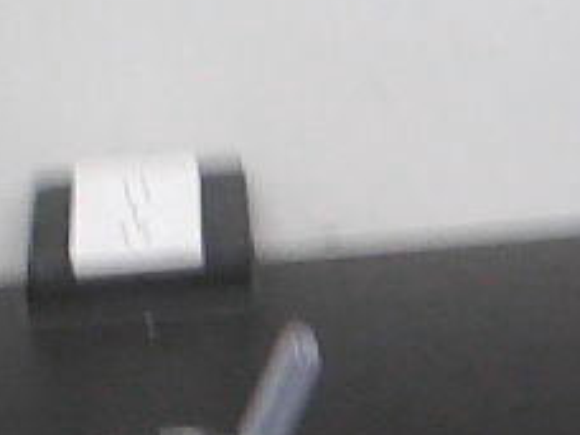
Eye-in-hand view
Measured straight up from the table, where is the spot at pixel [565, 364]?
0.0 cm
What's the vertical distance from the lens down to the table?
26.2 cm
